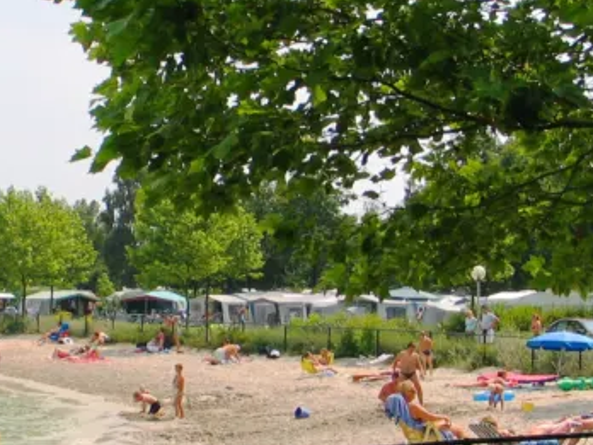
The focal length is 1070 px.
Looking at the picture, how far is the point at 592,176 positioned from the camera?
27.2 feet

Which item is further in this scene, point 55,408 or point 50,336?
point 50,336

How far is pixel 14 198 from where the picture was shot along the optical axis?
68754mm

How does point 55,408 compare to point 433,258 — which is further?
point 55,408

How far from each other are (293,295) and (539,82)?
56422 mm

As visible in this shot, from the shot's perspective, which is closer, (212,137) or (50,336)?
(212,137)

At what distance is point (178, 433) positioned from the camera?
26.4m

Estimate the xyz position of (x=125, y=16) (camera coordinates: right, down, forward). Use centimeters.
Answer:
(-92, -110, 568)

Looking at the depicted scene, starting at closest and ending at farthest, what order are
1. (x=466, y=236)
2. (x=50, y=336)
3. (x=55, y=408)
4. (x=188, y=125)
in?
1. (x=188, y=125)
2. (x=466, y=236)
3. (x=55, y=408)
4. (x=50, y=336)

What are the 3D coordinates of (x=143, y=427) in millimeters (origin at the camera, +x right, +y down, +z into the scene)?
(-4044, 5437, 28003)

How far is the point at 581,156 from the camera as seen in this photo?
7.97 metres

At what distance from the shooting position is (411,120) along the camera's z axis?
7.16 meters

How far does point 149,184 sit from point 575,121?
2.66 meters

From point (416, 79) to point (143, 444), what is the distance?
1999cm

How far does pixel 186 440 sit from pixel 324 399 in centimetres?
658

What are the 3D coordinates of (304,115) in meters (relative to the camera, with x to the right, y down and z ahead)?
(0.04, -0.66, 6.70)

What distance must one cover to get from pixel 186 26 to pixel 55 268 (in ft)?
205

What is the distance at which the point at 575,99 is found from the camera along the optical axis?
19.8 feet

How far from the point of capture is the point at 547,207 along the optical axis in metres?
8.48

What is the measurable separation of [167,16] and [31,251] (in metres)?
62.3

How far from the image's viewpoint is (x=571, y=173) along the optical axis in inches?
325

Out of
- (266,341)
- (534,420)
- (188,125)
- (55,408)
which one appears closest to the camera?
(188,125)

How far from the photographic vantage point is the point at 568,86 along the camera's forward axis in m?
6.07
